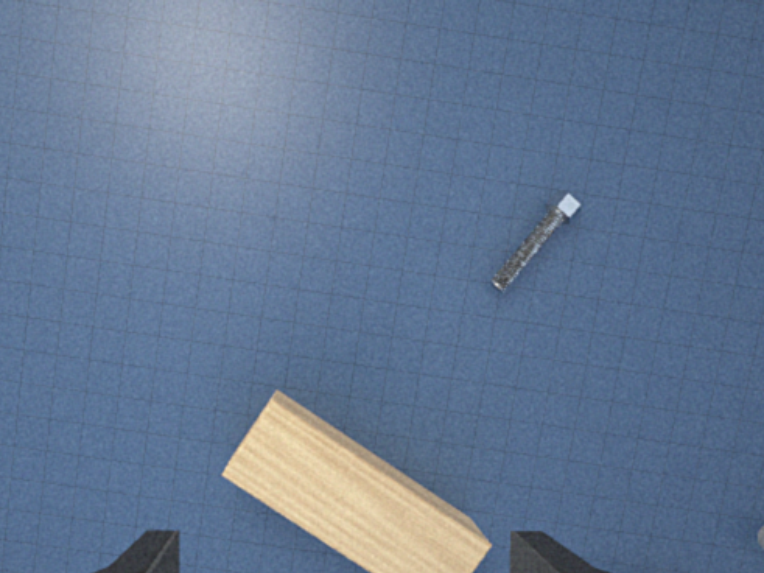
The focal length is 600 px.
[request] Operator question: is the bolt at (548, 224) on the right of the gripper?
[reply] yes
[request] Operator question: is the block at (357, 503) on the right of the gripper?
[reply] yes
[request] Operator question: is the surface at (367, 483) on the right of the gripper?
[reply] yes
[request] Operator question: is the surface at (173, 483) on the right of the gripper?
[reply] no
[request] Operator question: is the surface at (25, 290) on the right of the gripper?
[reply] no
[request] Moving forward 5 cm along where it's aimed, does the hand stay short of the bolt at (548, 224)?
[reply] yes
